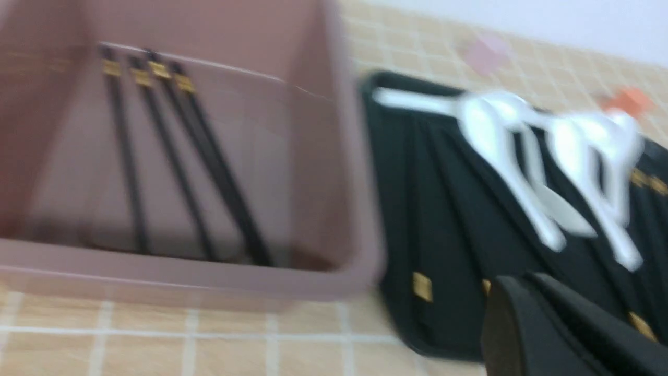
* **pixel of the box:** (x=183, y=277)
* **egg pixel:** No egg visible.
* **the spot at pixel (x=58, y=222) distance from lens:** 29.8 cm.
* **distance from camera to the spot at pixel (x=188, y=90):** 40.6 cm.
